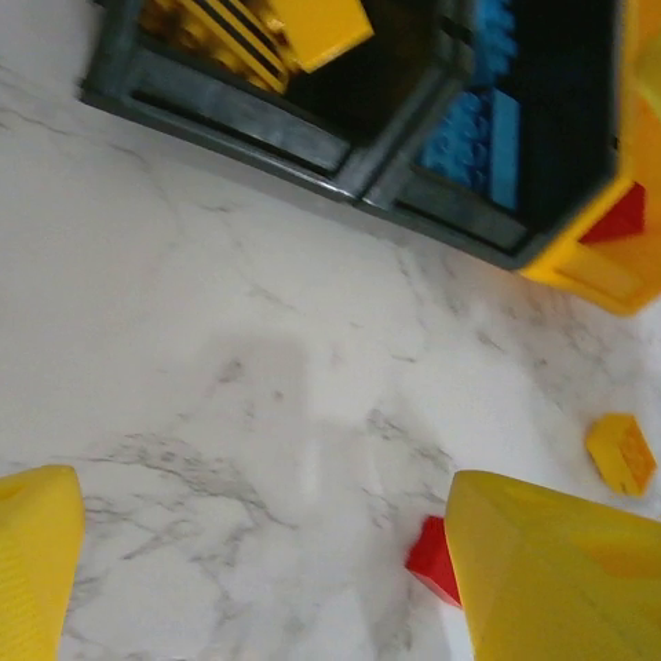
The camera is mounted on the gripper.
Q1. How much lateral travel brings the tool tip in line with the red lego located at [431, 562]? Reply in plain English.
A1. 0.083 m to the right to line up with the red lego located at [431, 562].

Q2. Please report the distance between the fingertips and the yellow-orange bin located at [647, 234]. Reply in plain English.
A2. 0.370 m from the fingertips.

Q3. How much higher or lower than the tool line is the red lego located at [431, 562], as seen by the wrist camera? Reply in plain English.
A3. Estimate: 0.161 m down.

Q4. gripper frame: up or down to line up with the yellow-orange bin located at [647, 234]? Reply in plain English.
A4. To aim directly at the yellow-orange bin located at [647, 234], the end effector must shift, in its own frame, down.

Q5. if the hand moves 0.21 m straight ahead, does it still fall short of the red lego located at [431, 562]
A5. Nope.

